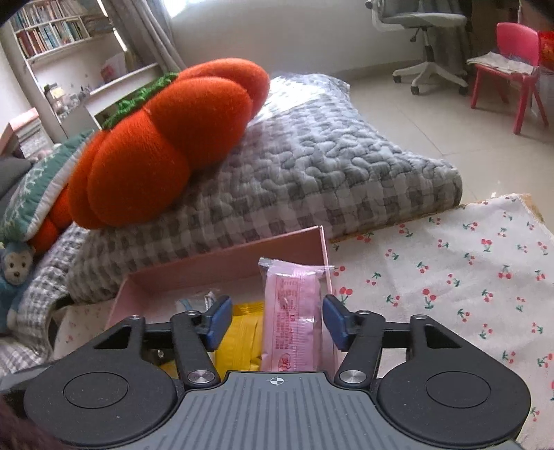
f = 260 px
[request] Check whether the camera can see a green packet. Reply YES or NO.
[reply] NO
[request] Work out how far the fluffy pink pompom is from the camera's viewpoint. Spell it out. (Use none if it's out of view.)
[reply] none
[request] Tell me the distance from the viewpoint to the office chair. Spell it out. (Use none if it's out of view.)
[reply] one thousand thirty-five millimetres
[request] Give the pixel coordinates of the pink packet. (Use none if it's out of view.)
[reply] (294, 312)
